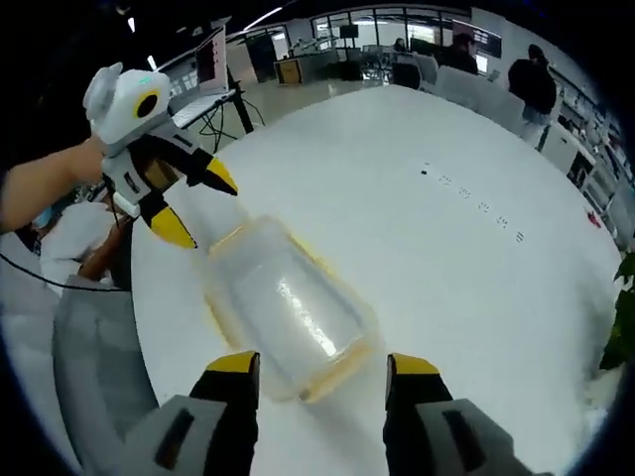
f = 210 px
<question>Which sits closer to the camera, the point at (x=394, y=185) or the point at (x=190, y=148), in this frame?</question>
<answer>The point at (x=190, y=148)</answer>
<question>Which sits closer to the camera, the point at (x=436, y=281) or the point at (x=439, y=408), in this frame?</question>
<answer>The point at (x=439, y=408)</answer>
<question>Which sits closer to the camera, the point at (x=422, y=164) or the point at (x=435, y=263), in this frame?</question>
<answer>The point at (x=435, y=263)</answer>
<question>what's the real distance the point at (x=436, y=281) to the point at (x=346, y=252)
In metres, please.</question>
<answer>0.120 m</answer>
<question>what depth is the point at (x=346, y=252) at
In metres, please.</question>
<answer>0.266 m</answer>
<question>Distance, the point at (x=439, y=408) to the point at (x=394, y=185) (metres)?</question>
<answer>0.326 m</answer>
